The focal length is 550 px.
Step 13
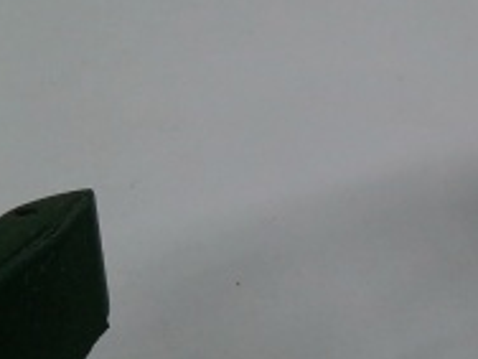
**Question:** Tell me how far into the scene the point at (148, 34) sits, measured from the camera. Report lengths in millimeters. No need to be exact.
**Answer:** 233 millimetres

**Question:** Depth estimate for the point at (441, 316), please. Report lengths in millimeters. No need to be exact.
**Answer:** 173 millimetres

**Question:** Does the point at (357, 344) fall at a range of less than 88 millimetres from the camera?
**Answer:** No

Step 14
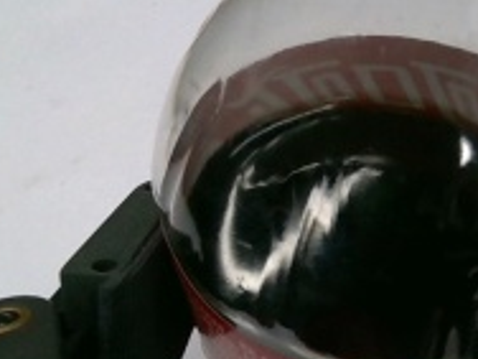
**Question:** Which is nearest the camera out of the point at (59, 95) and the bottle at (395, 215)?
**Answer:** The bottle at (395, 215)

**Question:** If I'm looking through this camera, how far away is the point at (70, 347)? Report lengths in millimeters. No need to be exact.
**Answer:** 75 millimetres

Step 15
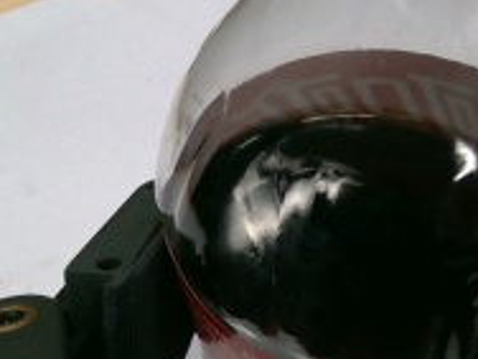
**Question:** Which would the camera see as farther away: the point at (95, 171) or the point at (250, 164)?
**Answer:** The point at (95, 171)

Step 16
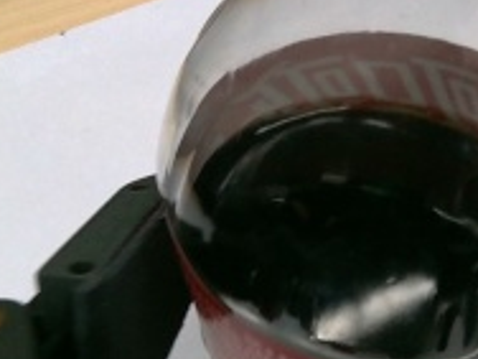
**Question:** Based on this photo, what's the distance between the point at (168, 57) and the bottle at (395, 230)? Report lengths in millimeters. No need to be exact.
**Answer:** 199 millimetres

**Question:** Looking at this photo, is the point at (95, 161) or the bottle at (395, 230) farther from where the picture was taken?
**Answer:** The point at (95, 161)

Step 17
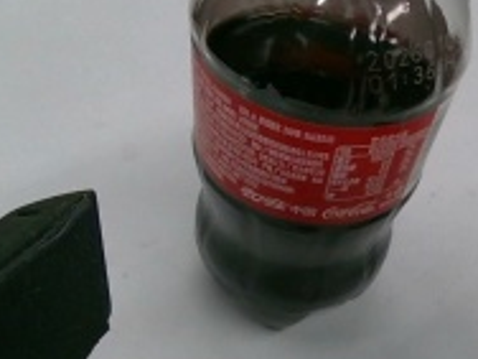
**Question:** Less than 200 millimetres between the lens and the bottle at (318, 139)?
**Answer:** Yes

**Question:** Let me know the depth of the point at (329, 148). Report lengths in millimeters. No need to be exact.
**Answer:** 110 millimetres

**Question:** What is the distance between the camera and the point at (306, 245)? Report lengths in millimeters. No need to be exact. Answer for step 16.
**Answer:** 65 millimetres

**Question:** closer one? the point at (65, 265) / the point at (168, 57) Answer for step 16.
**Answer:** The point at (65, 265)

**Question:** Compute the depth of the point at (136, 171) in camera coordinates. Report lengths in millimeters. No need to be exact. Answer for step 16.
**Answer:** 204 millimetres

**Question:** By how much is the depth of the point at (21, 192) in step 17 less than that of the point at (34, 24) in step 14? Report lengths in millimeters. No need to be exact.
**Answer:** 131 millimetres

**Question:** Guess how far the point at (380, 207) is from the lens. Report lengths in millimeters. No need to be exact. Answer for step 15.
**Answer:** 62 millimetres

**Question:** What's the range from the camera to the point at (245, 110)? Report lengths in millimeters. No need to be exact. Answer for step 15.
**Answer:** 71 millimetres

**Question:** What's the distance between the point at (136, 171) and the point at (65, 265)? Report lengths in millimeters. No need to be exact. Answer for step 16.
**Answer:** 126 millimetres

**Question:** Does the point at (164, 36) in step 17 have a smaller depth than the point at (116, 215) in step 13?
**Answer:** No

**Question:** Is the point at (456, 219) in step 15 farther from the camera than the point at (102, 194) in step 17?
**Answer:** No

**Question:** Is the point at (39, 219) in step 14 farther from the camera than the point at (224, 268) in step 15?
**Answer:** Yes

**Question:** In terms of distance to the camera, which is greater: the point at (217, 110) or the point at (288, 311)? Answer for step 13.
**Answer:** The point at (217, 110)

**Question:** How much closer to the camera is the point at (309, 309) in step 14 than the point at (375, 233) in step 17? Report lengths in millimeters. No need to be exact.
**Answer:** 80 millimetres

